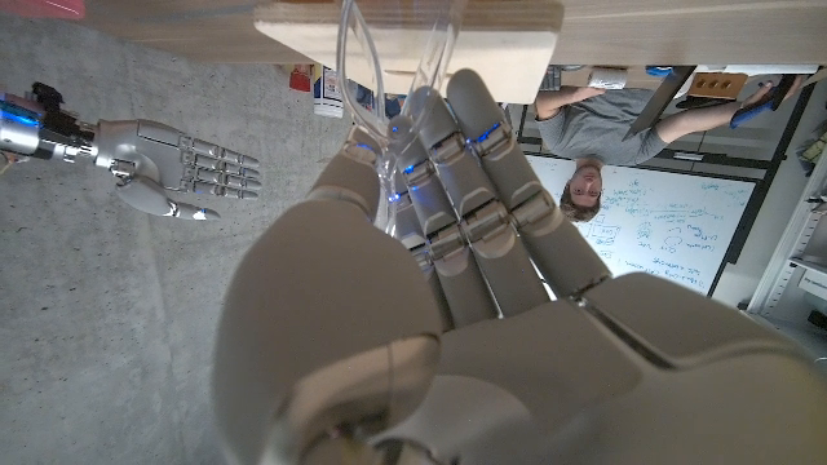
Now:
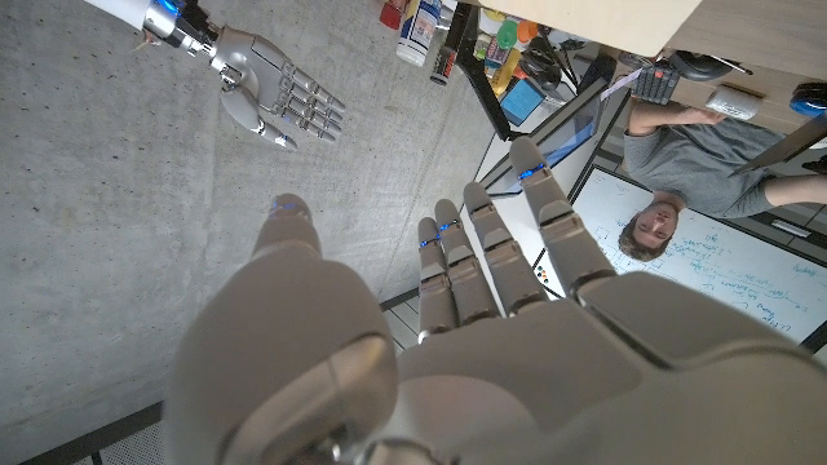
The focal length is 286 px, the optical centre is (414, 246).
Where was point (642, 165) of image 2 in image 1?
[559, 141]
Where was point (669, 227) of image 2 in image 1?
[598, 185]
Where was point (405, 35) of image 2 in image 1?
[318, 95]
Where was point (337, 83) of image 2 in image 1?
[266, 156]
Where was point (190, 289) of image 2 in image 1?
[164, 412]
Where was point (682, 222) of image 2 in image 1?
[607, 177]
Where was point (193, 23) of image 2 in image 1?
moved
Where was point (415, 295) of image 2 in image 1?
hidden
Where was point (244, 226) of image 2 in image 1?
[207, 324]
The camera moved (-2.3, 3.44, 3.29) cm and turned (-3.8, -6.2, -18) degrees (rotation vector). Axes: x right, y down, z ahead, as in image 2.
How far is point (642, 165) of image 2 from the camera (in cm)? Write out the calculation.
In image 1: (559, 141)
Lens distortion: small
With the camera's turn undone = (559, 141) rotated by (3.8, 6.2, 18) degrees = (636, 171)
Parallax in x = 636 - 642 = -6 px, too small to triangulate
Estimated depth ~ 134.3 cm
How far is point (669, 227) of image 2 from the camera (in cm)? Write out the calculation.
In image 1: (598, 185)
Lens distortion: small
With the camera's turn undone = (598, 185) rotated by (3.8, 6.2, 18) degrees = (661, 230)
Parallax in x = 661 - 669 = -8 px, too small to triangulate
Estimated depth ~ 131.9 cm
